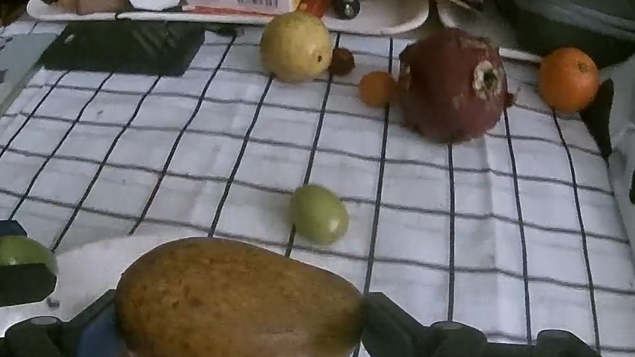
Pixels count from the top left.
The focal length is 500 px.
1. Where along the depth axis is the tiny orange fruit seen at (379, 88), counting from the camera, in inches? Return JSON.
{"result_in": 13.4}
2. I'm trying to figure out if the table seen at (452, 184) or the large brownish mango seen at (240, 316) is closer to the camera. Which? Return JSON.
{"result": "large brownish mango"}
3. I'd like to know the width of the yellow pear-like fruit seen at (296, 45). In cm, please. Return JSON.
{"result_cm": 5.4}
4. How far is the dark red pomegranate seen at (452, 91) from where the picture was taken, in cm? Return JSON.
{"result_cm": 28.0}
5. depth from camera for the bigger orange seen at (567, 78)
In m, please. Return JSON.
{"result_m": 0.307}
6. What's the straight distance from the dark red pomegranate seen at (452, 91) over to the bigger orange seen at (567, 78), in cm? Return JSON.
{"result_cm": 11.8}
